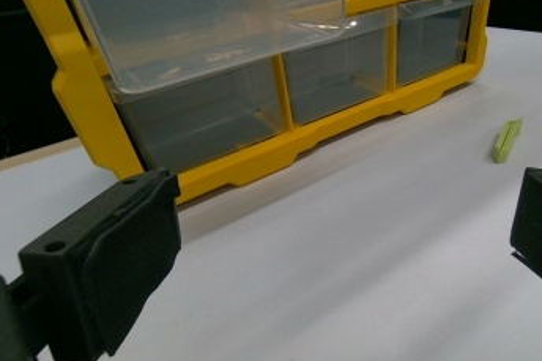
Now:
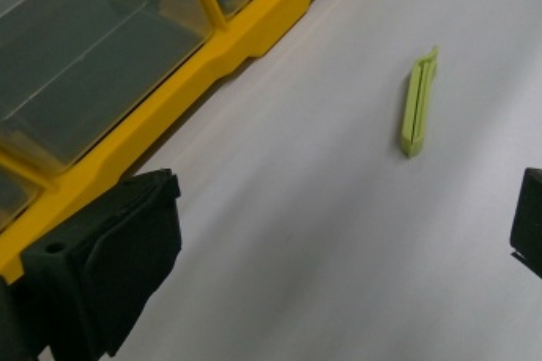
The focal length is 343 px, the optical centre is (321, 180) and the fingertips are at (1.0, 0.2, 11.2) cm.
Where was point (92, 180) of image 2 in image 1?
[308, 134]
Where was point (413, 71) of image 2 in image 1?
[504, 126]
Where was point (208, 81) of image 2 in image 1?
[376, 114]
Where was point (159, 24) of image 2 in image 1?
[352, 86]
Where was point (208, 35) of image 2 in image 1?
[382, 92]
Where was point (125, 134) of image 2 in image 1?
[329, 121]
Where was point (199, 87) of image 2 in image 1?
[370, 115]
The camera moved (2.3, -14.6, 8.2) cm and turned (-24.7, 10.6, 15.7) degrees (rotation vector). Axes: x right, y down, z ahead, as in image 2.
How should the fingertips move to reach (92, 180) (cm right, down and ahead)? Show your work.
Same point in image 1: (308, 134)
Lens distortion: small
Without the rotation = (308, 134) rotated by (24.7, -10.6, -15.7) degrees = (197, -23)
Shift in y = -23 - 180 = -203 px
Pixels from centre = -23 - 180 = -203 px
Depth = (focal length * move down - pixels from centre * move ahead) / shift = (343 * (-14.6) - (-203) * 8.2) / (-203) = (-5007.8 - (-1664.6)) / (-203) = -3343.2 / (-203) = 16.5 cm
Right of the camera: about -11.2 cm
Down from the camera: about 0.0 cm
From the fingertips = (right, down, depth) - fingertips = (-11.2, 0.0, 16.5) - (1.0, 0.2, 11.2) = (-12.2, -0.2, 5.3) cm
If I closed now, would that point be between the fingertips? no
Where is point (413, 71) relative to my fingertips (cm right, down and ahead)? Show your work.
Same point in image 1: (504, 126)
Lens distortion: small
Without the rotation = (504, 126) rotated by (24.7, -10.6, -15.7) degrees = (412, -84)
Shift in y = -84 - 71 = -155 px
Pixels from centre = -84 - 180 = -264 px
Depth = (focal length * move down - pixels from centre * move ahead) / shift = (343 * (-14.6) - (-264) * 8.2) / (-155) = (-5007.8 - (-2164.8)) / (-155) = -2843 / (-155) = 18.3 cm
Right of the camera = (x - centre x) * depth / focal length = (413 - 321) * 18.3 / 343 = 4.9 cm
Down from the camera = (y - centre y) * depth / focal length = (71 - 180) * 18.3 / 343 = -5.8 cm
From the fingertips = (right, down, depth) - fingertips = (4.9, -5.8, 18.3) - (1.0, 0.2, 11.2) = (3.9, -6.0, 7.1) cm
If I closed now, would that point be between the fingertips? no
